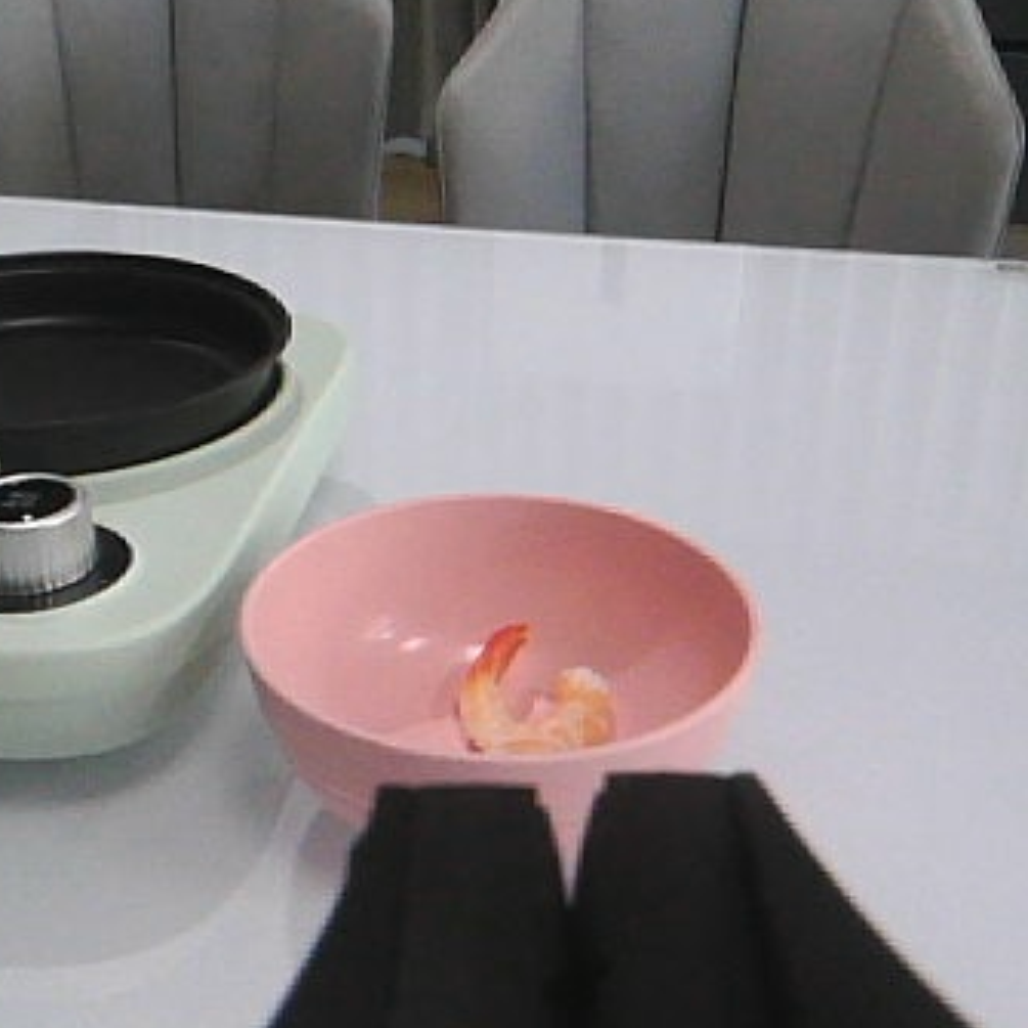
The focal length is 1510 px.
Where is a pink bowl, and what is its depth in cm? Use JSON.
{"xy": [363, 627], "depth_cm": 42.2}
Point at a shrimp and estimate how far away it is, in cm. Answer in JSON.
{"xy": [566, 719], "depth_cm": 41.4}
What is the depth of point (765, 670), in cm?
47.4
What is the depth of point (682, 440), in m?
0.634
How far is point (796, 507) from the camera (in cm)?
57.9
